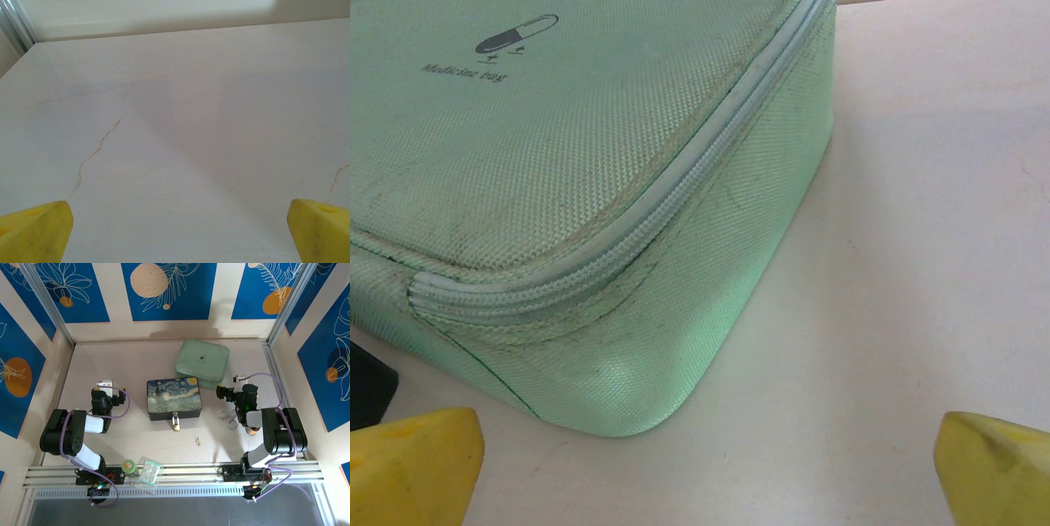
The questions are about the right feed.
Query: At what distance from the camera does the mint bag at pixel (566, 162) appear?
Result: 12.3 cm
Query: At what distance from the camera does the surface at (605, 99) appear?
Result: 14.2 cm
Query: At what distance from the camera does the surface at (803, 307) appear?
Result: 18.7 cm
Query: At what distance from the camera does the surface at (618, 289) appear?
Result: 11.5 cm
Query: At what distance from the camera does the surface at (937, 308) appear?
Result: 17.6 cm
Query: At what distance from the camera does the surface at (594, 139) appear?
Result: 12.7 cm
